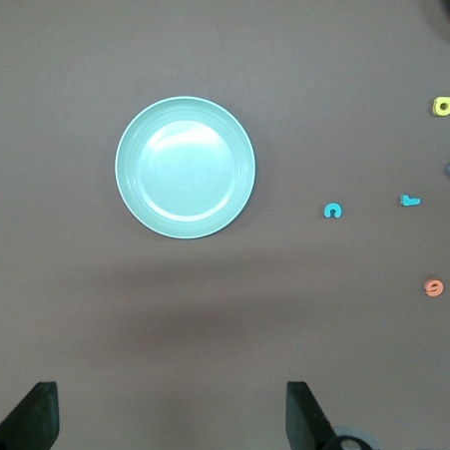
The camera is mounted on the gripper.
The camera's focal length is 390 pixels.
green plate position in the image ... (184, 167)
